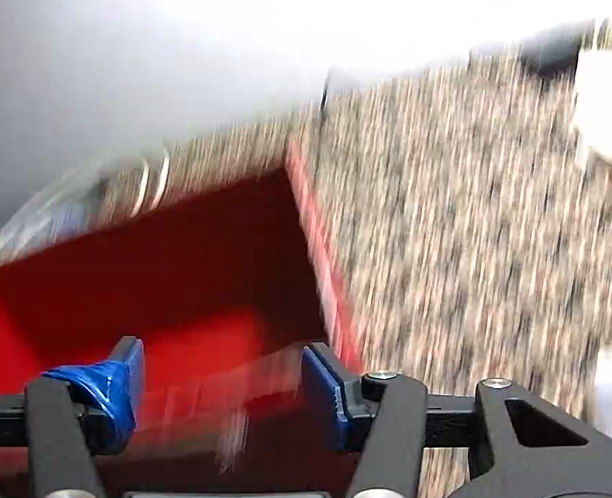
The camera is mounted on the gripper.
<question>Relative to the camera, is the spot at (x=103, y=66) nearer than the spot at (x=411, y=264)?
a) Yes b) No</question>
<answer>b</answer>
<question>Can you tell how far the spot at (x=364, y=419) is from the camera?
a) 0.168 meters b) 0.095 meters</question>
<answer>b</answer>
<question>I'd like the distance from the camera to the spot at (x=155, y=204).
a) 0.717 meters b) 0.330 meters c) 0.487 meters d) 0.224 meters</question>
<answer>b</answer>
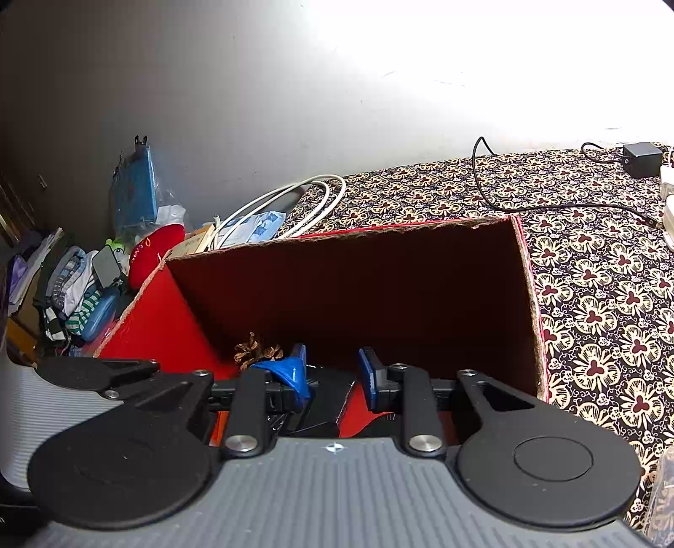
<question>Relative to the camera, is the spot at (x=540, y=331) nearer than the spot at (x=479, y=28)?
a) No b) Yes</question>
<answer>b</answer>
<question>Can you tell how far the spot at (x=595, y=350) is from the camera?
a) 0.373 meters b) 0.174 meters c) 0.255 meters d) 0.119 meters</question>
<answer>b</answer>
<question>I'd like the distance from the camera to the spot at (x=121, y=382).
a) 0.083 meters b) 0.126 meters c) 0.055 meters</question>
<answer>b</answer>
